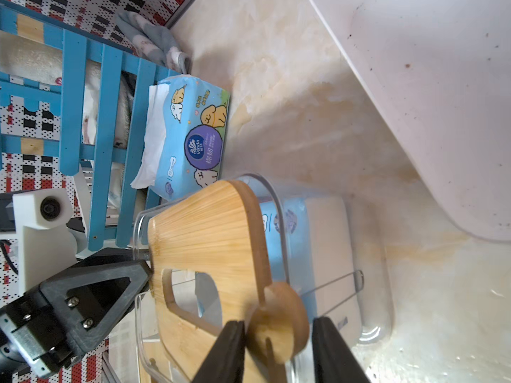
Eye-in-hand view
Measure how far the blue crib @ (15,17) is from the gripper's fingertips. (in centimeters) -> 37.9
